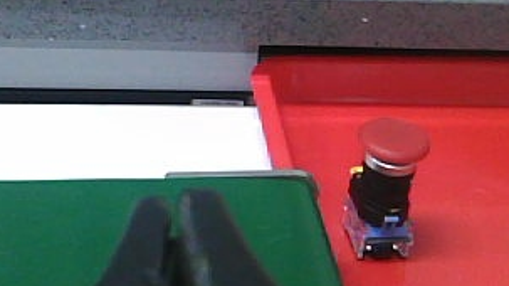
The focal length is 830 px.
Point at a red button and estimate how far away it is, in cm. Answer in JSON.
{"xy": [390, 140], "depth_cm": 45.4}
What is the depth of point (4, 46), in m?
0.595
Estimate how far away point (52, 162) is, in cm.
54.8
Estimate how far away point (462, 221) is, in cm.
51.2
